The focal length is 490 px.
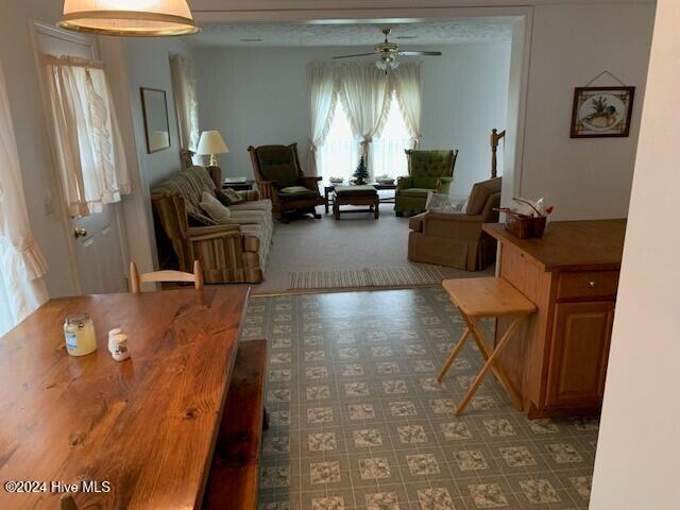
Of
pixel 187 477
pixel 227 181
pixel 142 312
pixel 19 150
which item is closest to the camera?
pixel 187 477

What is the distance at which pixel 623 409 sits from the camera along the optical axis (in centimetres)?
114

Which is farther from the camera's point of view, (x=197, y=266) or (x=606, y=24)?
(x=606, y=24)

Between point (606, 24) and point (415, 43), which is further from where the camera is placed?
point (415, 43)

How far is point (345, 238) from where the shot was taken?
20.9 ft

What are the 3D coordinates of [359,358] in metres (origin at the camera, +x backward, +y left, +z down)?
(-3.27, -0.13, 0.69)

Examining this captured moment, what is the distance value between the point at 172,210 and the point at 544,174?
322 cm

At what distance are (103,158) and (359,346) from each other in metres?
2.18

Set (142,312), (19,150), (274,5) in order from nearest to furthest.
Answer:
(142,312)
(19,150)
(274,5)

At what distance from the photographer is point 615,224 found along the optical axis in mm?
2963

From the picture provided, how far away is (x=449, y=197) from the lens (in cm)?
550

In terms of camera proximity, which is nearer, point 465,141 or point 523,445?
point 523,445

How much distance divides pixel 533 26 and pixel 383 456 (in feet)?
11.0

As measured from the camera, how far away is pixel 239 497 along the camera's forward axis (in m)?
1.49

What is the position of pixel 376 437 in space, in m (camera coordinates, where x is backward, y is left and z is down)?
(-2.47, -0.18, 0.91)

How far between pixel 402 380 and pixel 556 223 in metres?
1.33

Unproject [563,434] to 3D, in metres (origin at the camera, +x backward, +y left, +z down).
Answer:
(-2.46, -1.12, 0.89)

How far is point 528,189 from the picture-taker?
13.6 ft

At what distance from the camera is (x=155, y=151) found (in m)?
5.10

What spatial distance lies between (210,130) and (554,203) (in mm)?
5839

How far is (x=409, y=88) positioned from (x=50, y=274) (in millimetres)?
6848

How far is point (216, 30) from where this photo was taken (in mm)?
6152

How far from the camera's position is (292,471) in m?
2.26
